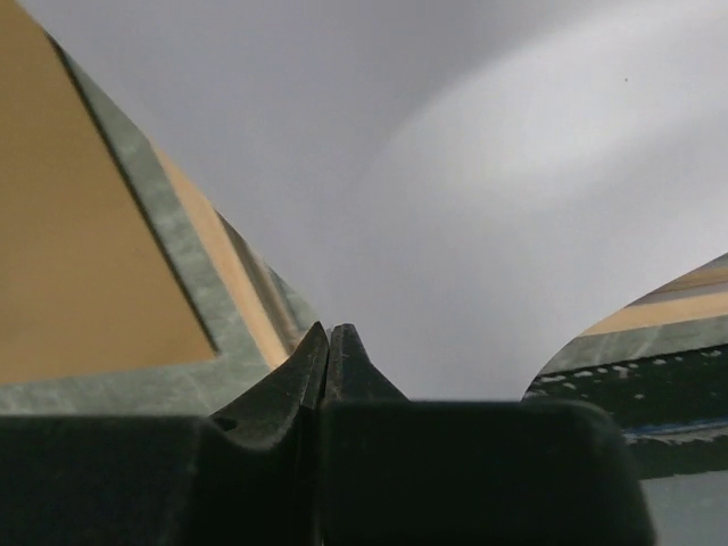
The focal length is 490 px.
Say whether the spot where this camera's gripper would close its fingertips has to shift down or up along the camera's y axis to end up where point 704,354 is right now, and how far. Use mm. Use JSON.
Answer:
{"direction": "down", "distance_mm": 29}

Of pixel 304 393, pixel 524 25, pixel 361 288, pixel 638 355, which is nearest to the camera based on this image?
pixel 304 393

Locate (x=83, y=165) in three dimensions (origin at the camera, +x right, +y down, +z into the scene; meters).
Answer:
(-0.143, -0.055, 0.247)

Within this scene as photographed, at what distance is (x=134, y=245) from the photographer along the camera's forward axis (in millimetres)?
273

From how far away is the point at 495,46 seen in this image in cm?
19.5

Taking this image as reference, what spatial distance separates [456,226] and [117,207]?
0.18 metres

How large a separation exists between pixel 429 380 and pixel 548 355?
6.8 cm

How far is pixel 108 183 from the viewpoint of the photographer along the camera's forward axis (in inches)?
9.91

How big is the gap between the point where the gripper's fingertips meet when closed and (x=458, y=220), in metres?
0.12

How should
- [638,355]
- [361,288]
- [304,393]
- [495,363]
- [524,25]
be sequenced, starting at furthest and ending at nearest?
[638,355]
[495,363]
[361,288]
[524,25]
[304,393]

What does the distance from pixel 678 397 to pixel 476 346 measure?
14.6cm

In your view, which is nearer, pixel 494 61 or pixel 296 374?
pixel 296 374

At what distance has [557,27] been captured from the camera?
18.3 cm

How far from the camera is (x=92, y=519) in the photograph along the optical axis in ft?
0.10

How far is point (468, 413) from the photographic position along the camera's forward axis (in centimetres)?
3.4

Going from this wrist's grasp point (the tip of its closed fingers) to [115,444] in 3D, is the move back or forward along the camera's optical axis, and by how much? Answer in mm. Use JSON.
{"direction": "back", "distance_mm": 117}

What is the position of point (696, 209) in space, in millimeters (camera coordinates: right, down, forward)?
(157, -30, 234)

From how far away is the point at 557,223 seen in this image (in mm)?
240

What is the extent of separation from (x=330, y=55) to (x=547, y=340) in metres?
0.18

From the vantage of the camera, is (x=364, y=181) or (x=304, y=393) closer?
(x=304, y=393)

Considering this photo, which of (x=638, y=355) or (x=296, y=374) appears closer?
(x=296, y=374)

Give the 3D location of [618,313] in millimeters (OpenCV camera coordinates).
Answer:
(136, 22, 266)

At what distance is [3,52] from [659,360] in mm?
379

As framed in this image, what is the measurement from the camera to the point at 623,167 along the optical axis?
0.22 m

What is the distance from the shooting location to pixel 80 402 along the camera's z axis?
36.4cm

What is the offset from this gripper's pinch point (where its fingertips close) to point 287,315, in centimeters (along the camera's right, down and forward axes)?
(-3.8, 0.8, 14.8)

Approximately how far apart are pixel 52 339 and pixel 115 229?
114 mm
